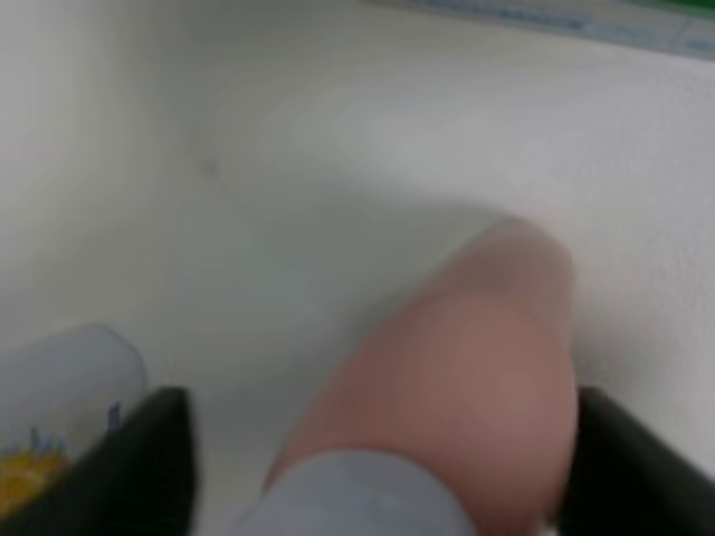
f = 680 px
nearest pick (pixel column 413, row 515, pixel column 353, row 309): pixel column 413, row 515
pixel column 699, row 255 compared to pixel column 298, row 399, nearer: pixel column 699, row 255
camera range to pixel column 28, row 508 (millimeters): 81
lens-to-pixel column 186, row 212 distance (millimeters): 179
